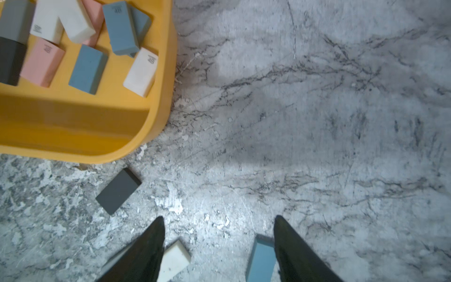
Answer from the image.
Say whether the arm needs to shift left or right to align with the white eraser @ 141,72.
=> left
How far is the dark grey eraser @ 118,194 from the end of the gripper fingers, in metres? No need to be exact.
=> 0.14
How should the TCP move vertically in its camera image, up or down, to point straight at the white eraser @ 141,72?
=> up
